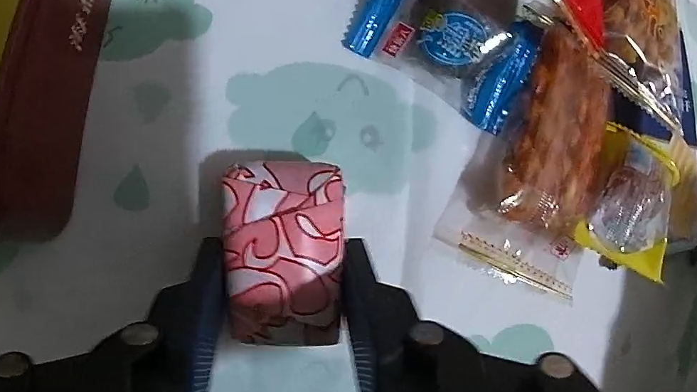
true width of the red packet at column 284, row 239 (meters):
0.031
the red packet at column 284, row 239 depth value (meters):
0.110
